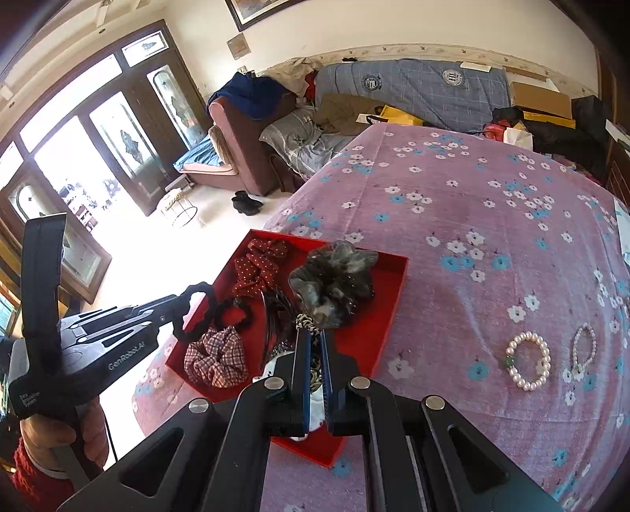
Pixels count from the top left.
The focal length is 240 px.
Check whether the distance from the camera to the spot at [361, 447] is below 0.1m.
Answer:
nope
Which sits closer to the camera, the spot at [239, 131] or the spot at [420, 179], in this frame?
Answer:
the spot at [420, 179]
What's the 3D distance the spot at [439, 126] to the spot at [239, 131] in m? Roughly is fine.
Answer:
1.34m
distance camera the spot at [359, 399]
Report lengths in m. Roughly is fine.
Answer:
0.07m
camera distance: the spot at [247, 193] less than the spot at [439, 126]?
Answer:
nope
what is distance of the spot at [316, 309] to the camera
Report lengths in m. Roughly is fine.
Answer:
0.25m
